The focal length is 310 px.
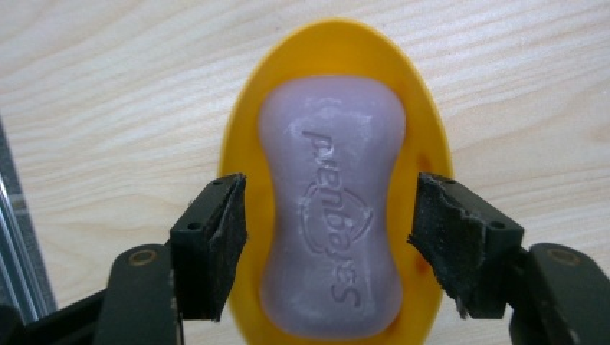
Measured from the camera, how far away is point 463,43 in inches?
5.86

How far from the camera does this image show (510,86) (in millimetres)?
150

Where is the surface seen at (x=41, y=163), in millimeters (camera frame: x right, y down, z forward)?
(-137, -5, 160)

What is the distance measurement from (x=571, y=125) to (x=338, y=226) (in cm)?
14.1

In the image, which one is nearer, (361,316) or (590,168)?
(361,316)

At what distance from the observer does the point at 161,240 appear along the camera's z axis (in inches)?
6.37

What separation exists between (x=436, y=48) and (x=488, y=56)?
0.083 ft

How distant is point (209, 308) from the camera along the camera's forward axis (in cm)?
7.0

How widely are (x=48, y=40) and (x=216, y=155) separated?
101 mm

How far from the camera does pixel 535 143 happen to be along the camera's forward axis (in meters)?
0.152

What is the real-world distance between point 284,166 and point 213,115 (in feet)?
0.274

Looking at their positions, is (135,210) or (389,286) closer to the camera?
(389,286)

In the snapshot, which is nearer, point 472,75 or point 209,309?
point 209,309

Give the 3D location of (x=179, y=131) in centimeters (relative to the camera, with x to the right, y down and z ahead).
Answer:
(-6.3, -2.1, 15.7)

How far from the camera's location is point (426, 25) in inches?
5.86

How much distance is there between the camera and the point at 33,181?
0.161 m

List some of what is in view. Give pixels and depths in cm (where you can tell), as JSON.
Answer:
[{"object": "lilac soap bar", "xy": [331, 209], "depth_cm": 8.7}, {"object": "yellow oval soap dish", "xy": [335, 55]}]

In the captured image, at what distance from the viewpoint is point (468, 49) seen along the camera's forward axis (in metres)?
0.149
